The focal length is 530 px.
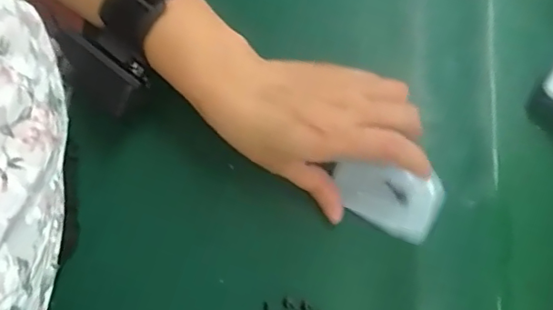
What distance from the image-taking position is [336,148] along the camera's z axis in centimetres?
30.9

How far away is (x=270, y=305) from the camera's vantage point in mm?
347

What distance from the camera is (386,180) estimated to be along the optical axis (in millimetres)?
353

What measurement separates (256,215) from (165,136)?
0.267 feet

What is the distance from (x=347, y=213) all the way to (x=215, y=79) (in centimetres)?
12.7

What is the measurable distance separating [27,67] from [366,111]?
7.23 inches

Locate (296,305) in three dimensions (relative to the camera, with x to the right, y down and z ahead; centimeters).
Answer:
(1.3, 9.9, 34.8)

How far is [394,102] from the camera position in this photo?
0.318 meters

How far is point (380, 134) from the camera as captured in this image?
0.307 m

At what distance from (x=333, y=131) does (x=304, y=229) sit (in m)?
0.082

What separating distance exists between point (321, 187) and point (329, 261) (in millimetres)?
51

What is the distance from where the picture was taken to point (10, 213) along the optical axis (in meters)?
0.212

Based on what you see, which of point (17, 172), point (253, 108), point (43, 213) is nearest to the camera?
point (17, 172)

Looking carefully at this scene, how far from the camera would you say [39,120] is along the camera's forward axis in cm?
23.3

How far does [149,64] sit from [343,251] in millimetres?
176

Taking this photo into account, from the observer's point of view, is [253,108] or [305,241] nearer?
[253,108]

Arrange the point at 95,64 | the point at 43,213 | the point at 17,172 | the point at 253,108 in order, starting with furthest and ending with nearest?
the point at 95,64 → the point at 253,108 → the point at 43,213 → the point at 17,172

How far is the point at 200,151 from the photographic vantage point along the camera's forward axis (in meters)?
0.359

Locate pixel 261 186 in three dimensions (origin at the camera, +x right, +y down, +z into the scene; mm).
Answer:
(-10, 22, 360)

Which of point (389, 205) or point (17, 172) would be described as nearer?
point (17, 172)

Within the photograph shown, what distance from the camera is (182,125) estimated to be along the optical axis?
35.7 centimetres

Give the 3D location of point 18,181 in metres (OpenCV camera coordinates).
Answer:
(-0.108, 0.011, 0.221)

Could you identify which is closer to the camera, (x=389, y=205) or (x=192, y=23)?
(x=192, y=23)
